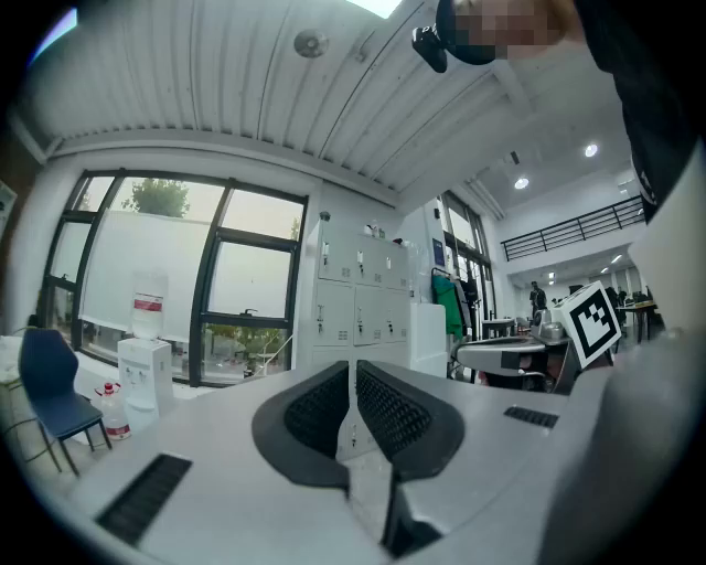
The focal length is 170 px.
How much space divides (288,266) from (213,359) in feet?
4.185

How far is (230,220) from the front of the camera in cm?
157.5

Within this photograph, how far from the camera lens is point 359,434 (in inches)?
40.79

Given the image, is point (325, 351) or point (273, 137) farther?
point (273, 137)

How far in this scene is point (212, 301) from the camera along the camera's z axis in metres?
1.365

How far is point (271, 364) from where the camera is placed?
5.189 feet

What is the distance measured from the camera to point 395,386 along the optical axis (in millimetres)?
68

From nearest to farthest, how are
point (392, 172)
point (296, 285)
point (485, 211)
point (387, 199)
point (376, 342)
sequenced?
1. point (376, 342)
2. point (296, 285)
3. point (392, 172)
4. point (387, 199)
5. point (485, 211)

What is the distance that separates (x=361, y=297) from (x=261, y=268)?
113.5 cm

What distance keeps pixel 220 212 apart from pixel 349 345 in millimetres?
1897

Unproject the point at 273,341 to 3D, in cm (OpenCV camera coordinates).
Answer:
(-84.3, 66.4, 162.0)

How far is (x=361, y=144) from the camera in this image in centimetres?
162.9

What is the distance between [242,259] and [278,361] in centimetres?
115.9

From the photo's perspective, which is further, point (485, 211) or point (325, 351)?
point (485, 211)

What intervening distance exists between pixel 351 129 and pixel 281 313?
2.143 meters

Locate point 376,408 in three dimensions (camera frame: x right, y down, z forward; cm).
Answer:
(1.3, 7.0, 7.6)

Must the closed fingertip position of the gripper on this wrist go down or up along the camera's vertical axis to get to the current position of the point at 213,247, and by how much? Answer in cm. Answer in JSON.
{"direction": "up", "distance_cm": 38.0}

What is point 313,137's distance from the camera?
1.531m

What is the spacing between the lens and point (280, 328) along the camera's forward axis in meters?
1.622

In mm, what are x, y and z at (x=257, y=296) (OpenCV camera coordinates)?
(-983, 176, 1594)

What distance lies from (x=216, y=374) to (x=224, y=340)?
0.383 metres

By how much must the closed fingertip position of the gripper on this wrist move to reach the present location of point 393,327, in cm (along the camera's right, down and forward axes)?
(34.5, 35.8, 126.7)

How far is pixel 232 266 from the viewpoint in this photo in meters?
1.510

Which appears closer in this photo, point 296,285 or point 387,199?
point 296,285

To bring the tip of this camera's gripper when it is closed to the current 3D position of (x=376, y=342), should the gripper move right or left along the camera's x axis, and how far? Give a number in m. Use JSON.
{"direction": "right", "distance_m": 0.188}

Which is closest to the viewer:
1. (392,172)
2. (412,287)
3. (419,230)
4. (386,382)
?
(386,382)

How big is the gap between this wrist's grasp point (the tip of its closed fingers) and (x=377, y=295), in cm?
126.9
